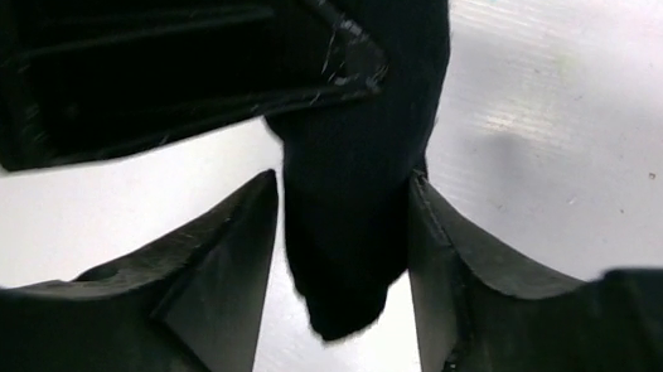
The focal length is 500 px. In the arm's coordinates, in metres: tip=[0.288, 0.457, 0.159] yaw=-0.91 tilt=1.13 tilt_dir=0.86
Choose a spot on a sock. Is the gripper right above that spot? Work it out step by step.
Sock: pixel (352, 155)
Going straight down, the gripper lands at: (338, 186)
Offset right in the picture: about 0.012 m
Offset up in the picture: about 0.006 m
Picture right, in the arm's axes = (cos(yaw), sin(yaw)) = (cos(-0.91), sin(-0.91)) = (0.614, -0.790)
Picture up, in the arm's axes = (-sin(yaw), cos(yaw)) = (0.790, 0.614)
Move = offset right * picture right + offset up * picture up = 0.012 * (0.614, -0.790) + 0.006 * (0.790, 0.614) = (0.012, -0.006) m
New position = tip + move = (0.288, 0.457) + (0.012, -0.006) = (0.300, 0.451) m
Length of the move = sqrt(0.012^2 + (-0.006)^2) = 0.013 m
Lined up (within 0.02 m)? 0.013 < 0.02, so yes
